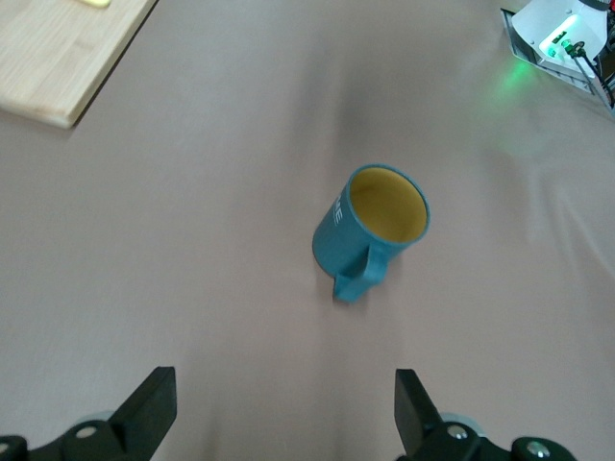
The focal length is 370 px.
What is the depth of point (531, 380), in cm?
39.3
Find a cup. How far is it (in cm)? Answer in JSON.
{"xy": [379, 215], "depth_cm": 36.2}
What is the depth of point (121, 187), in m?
0.343
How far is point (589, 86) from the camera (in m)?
0.834
